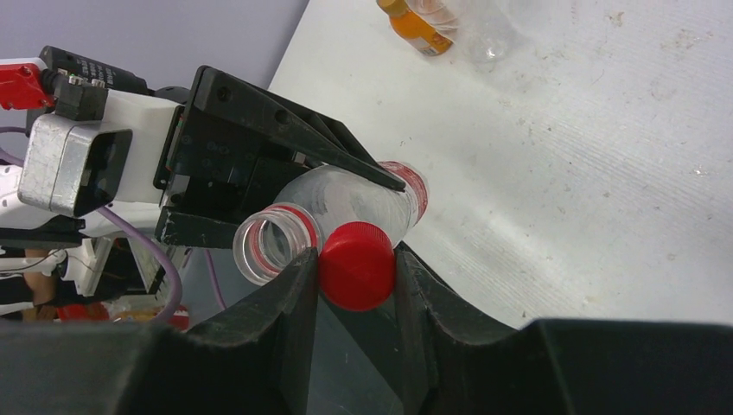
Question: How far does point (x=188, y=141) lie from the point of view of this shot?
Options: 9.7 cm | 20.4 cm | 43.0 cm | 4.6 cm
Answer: 20.4 cm

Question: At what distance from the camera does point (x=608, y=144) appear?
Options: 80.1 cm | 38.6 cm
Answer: 38.6 cm

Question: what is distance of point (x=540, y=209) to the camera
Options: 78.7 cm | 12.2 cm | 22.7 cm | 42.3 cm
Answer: 42.3 cm

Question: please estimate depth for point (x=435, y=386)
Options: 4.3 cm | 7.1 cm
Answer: 7.1 cm

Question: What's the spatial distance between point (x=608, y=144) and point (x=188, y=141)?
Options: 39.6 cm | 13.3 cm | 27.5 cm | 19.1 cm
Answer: 39.6 cm

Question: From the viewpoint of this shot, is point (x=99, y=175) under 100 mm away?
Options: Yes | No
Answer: No

